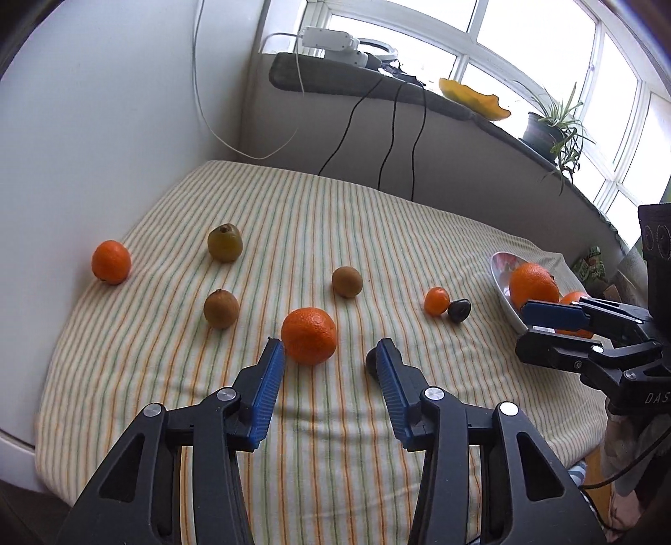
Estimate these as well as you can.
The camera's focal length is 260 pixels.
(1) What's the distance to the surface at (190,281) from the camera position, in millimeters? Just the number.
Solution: 192
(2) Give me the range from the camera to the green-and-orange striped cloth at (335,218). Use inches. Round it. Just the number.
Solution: 12
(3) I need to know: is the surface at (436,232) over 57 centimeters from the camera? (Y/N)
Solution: N
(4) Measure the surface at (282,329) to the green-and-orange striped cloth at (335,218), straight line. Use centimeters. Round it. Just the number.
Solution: 19
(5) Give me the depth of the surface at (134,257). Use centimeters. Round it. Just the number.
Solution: 19
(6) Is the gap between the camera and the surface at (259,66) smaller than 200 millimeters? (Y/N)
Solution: N
